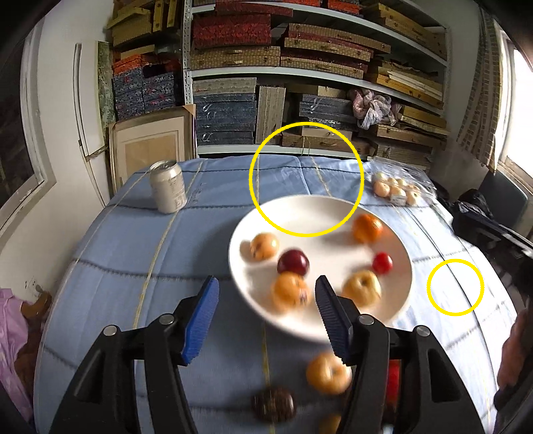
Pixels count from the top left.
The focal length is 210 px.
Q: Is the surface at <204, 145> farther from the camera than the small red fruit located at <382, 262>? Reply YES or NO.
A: YES
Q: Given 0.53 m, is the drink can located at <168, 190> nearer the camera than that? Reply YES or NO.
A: YES
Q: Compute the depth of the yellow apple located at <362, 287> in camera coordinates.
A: The scene depth at the yellow apple located at <362, 287> is 0.202 m.
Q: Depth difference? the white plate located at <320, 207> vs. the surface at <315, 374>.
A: The depth gap between the surface at <315, 374> and the farther white plate located at <320, 207> is 0.206 m.
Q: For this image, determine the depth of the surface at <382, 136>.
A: Relative to the camera, the surface at <382, 136> sits at a depth of 1.135 m.
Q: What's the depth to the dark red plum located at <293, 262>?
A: From where the picture was taken, the dark red plum located at <293, 262> is about 0.233 m away.
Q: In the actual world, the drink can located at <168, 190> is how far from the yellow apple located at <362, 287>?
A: The distance from the drink can located at <168, 190> to the yellow apple located at <362, 287> is 0.335 m.
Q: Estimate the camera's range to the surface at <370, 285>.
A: The scene depth at the surface at <370, 285> is 0.201 m.
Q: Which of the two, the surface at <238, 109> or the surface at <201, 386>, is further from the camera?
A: Given the surface at <238, 109> and the surface at <201, 386>, the farther one from the lens is the surface at <238, 109>.
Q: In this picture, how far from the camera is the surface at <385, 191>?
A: The camera sees the surface at <385, 191> at a depth of 0.427 m.
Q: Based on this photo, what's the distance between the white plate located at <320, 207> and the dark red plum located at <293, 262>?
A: distance from the white plate located at <320, 207> to the dark red plum located at <293, 262> is roughly 0.157 m
